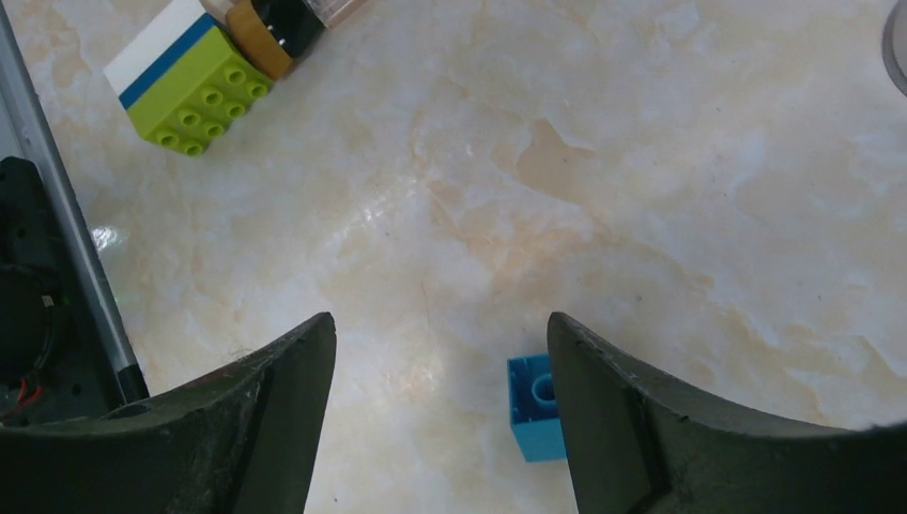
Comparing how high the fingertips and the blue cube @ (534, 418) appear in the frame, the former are higher.
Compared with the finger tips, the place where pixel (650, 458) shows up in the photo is lower.
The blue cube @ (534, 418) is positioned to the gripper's right.
